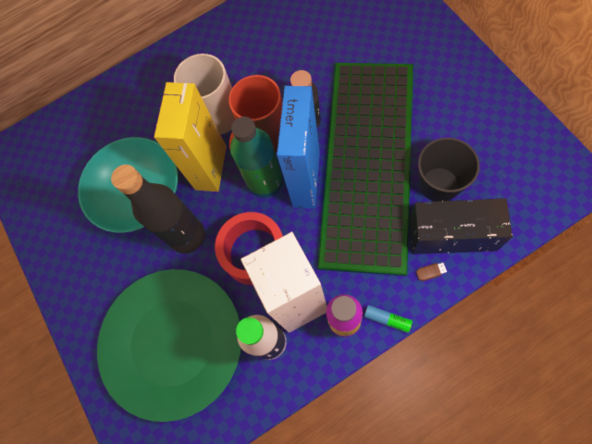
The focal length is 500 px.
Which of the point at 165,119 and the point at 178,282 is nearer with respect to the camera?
the point at 165,119

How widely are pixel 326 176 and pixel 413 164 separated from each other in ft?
0.460

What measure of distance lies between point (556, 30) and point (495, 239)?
0.991ft

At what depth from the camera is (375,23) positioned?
873mm

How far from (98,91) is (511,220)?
28.70 inches

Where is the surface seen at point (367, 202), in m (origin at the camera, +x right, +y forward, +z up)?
(0.109, 0.752, 0.030)

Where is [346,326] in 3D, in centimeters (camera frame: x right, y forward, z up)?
(6.3, 62.4, -13.1)

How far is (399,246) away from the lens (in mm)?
726

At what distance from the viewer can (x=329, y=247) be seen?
2.414 feet

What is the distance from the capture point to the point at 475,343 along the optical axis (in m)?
1.372

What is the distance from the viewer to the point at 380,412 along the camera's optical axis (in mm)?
1342

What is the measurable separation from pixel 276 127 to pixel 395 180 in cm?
19.9

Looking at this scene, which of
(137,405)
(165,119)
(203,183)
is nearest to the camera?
(165,119)

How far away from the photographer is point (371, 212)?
746mm

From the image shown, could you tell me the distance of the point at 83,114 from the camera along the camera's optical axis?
0.875 m

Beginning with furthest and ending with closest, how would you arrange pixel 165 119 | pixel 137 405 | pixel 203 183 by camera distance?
pixel 203 183 → pixel 137 405 → pixel 165 119

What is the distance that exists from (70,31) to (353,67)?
1.530 ft

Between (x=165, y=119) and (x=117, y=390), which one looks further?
(x=117, y=390)

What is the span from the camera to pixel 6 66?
2.600 ft

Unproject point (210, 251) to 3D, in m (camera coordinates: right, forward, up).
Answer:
(-0.133, 0.771, -0.045)

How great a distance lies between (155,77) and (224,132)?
177 millimetres

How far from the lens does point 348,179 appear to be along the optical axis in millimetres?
769
